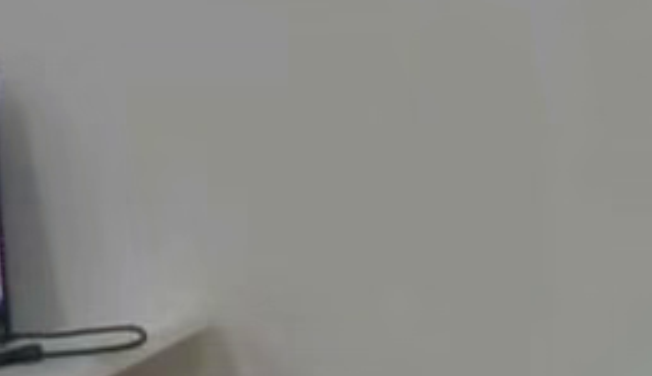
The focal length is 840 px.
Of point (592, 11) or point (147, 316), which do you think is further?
point (147, 316)

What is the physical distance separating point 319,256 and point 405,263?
8.1 cm

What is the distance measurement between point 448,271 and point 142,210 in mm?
302

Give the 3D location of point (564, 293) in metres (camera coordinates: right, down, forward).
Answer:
(0.208, 0.092, 0.711)

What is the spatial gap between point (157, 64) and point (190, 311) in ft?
0.78

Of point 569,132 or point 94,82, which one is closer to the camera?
point 569,132

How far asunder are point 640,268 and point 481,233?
0.14 m

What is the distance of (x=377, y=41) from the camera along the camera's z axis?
2.500 feet

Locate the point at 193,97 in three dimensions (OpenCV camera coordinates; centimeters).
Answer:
(-12.4, -8.3, 80.8)

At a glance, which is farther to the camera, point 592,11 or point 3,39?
point 3,39

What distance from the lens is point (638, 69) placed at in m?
0.70

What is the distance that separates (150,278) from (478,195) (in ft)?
1.07

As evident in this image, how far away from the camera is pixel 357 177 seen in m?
0.76

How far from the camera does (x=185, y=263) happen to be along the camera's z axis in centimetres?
80.7

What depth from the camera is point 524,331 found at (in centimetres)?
71.9

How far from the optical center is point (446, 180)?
0.74m

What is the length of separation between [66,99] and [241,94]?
18.2 centimetres

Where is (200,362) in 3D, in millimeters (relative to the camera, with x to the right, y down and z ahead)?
(-120, 169, 799)

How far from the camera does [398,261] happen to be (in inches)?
29.57

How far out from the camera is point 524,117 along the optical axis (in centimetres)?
72.4

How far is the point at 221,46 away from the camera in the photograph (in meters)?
0.80
